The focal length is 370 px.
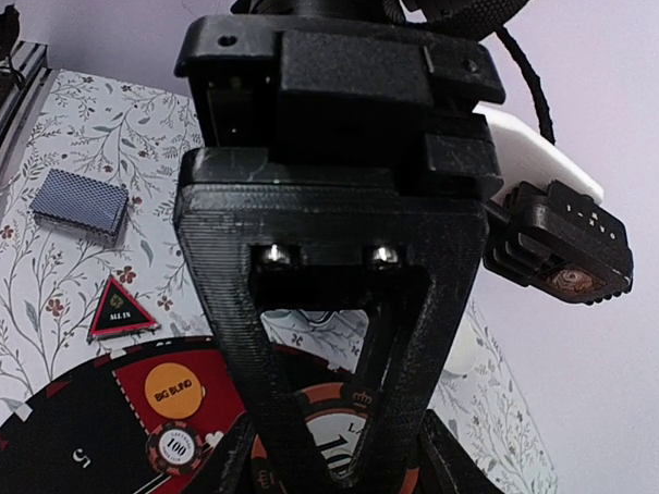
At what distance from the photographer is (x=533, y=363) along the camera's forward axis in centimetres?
53.9

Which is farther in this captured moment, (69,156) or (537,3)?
(537,3)

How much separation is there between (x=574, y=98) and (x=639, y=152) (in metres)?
0.153

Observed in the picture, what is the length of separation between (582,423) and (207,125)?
64.9 centimetres

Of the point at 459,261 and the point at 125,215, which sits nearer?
the point at 459,261

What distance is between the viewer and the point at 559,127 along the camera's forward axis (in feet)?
1.753

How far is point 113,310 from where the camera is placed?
0.273 meters

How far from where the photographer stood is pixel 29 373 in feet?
0.677

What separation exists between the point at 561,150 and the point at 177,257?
1.973 feet

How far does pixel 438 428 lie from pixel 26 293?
12.70 inches

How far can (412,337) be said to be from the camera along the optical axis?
2.80 inches

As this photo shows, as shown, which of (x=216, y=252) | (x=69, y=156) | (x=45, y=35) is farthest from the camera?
(x=45, y=35)

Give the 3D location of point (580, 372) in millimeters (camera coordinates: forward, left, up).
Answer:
(472, -395, -201)

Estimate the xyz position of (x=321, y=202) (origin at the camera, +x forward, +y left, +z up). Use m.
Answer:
(0.068, 0.001, 0.008)

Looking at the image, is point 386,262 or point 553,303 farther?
point 553,303

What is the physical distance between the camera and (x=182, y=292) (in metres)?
0.337

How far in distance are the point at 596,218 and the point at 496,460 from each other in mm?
464

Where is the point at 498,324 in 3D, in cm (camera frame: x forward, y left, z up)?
(60.3, -29.9, -13.9)

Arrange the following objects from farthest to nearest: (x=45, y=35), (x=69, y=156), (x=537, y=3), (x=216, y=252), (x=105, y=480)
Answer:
(x=537, y=3)
(x=45, y=35)
(x=69, y=156)
(x=105, y=480)
(x=216, y=252)

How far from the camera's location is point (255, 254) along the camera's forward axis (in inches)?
2.65

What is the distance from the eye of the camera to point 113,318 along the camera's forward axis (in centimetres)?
26.9

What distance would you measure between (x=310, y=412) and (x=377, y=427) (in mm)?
14

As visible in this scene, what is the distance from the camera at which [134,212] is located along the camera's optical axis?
35.7 centimetres
